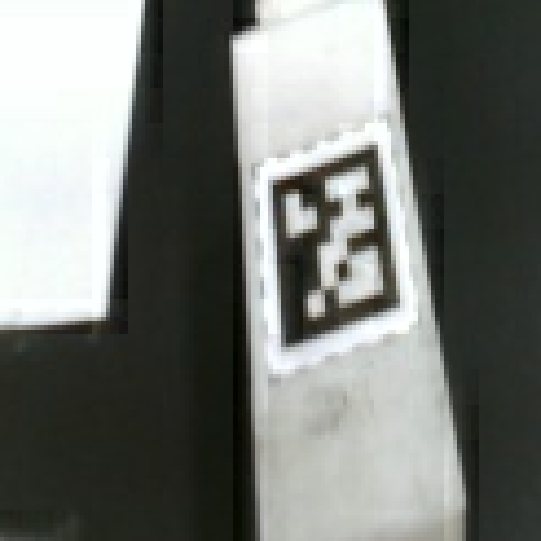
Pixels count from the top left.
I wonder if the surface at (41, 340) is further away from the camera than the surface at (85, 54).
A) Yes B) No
B
